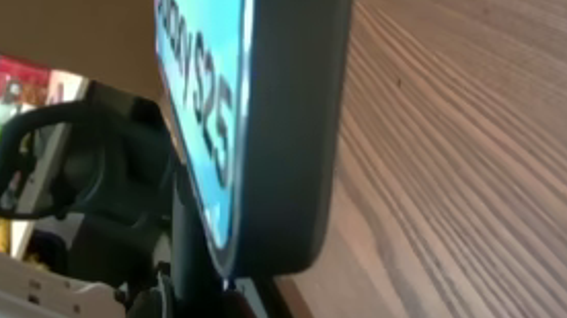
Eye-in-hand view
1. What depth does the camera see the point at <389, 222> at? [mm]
468mm
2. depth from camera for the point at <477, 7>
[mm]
434mm
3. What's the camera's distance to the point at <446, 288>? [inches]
16.2in
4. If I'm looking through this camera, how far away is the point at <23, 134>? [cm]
175.5cm
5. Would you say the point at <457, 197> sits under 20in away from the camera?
yes
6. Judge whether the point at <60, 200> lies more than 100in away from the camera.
no
